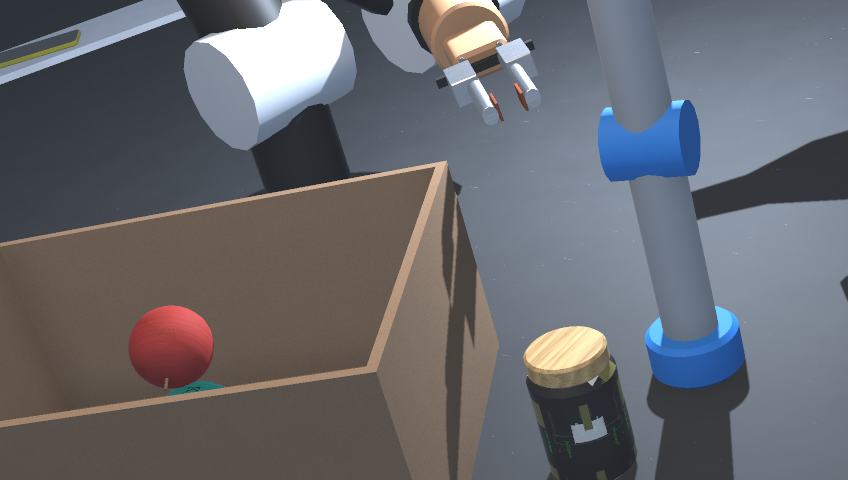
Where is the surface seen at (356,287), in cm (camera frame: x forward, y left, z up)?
(119.4, 5.5, -3.9)

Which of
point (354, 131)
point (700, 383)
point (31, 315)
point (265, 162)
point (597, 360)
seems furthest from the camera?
point (354, 131)

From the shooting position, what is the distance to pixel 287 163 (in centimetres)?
136.6

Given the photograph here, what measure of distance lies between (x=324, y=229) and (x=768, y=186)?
1.394 feet

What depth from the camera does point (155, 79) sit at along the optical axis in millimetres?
2157

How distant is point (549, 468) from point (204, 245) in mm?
351

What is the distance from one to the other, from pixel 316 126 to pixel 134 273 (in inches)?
9.51

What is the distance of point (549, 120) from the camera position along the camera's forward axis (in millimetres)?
1608

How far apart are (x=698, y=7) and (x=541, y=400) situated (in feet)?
3.128

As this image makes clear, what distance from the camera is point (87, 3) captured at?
2.717 m

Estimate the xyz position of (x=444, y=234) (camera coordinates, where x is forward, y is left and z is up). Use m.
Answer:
(1.090, -0.015, 0.004)

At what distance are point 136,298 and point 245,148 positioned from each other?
196mm

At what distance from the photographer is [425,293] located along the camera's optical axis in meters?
1.011

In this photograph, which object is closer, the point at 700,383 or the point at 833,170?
the point at 700,383

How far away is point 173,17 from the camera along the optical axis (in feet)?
7.973

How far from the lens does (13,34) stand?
104.52 inches

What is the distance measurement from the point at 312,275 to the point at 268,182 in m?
0.220

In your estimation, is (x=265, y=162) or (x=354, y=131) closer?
(x=265, y=162)

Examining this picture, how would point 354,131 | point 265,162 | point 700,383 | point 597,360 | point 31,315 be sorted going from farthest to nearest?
point 354,131, point 265,162, point 31,315, point 700,383, point 597,360

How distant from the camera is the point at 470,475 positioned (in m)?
1.048

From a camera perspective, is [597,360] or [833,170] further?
[833,170]

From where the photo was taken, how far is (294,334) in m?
1.225

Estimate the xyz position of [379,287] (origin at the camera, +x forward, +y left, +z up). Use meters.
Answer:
(1.190, 0.036, -0.039)
